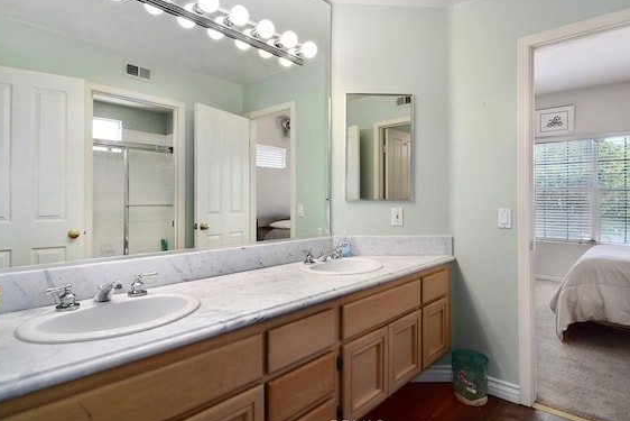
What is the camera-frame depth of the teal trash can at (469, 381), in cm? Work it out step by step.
Edges: (469, 349), (469, 405)
Actual size parallel to the image plane: about 33.0 cm
Apparent size = 405 - 349 = 56 px
Focal length: about 340 px
Distance = focal length * actual size / apparent size = 340 * 33.0 / 56 = 200.4 cm
